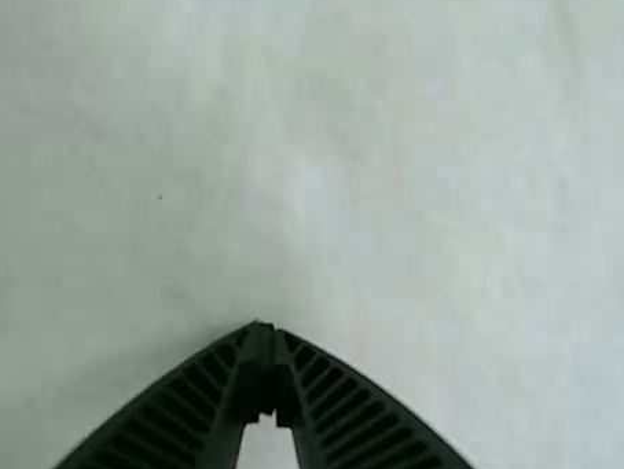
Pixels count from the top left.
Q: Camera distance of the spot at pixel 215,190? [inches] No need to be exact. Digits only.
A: 5
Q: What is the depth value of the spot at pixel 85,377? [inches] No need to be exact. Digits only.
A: 5
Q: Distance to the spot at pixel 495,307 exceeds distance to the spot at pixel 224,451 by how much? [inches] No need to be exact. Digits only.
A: 1
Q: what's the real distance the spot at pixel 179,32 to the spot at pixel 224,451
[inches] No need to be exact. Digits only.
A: 3
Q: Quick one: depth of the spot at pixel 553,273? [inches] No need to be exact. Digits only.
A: 5
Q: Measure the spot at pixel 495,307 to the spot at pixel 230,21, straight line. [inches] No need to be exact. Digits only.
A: 3
